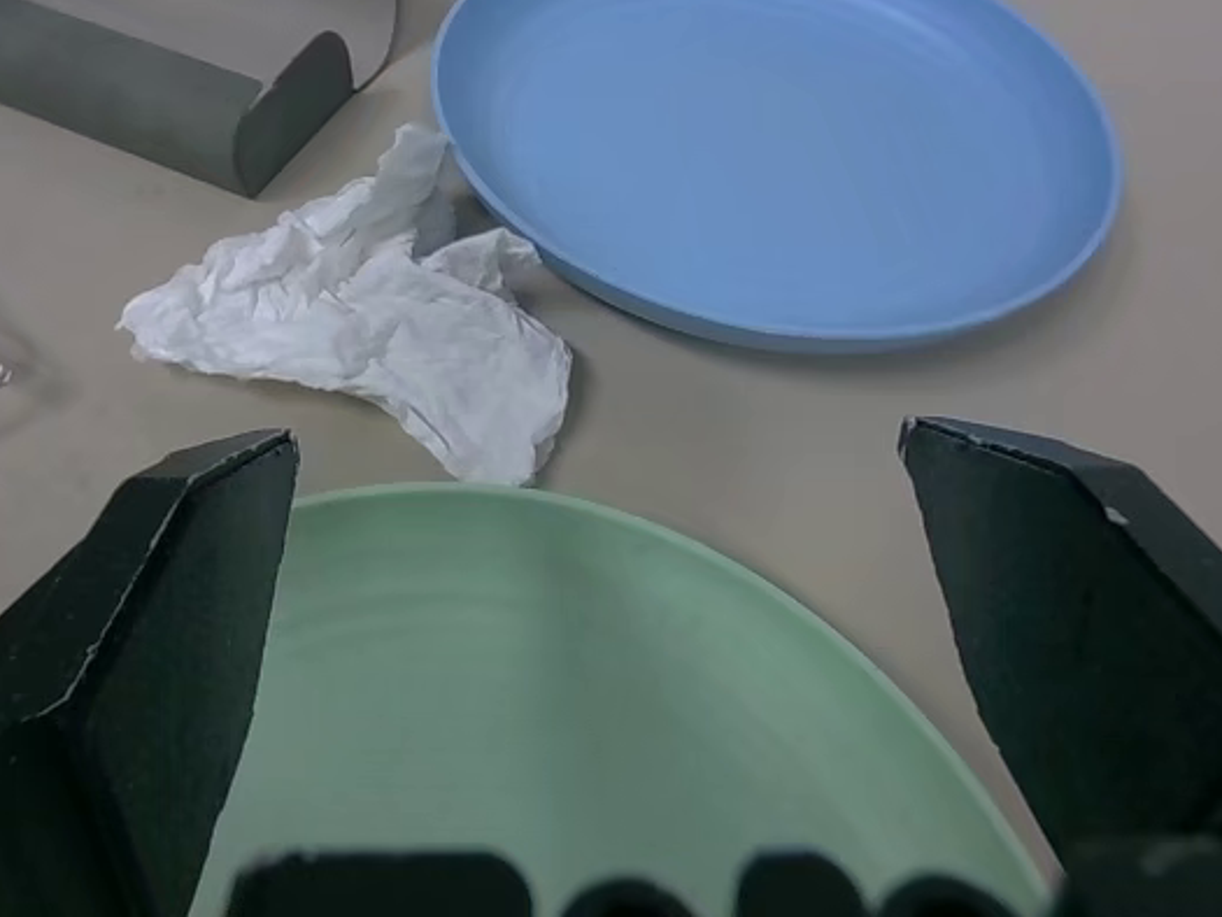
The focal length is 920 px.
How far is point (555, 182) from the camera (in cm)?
24.2
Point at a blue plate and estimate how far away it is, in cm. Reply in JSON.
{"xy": [783, 126], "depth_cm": 26.5}
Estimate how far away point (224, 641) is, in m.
0.080
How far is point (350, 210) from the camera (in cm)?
22.4
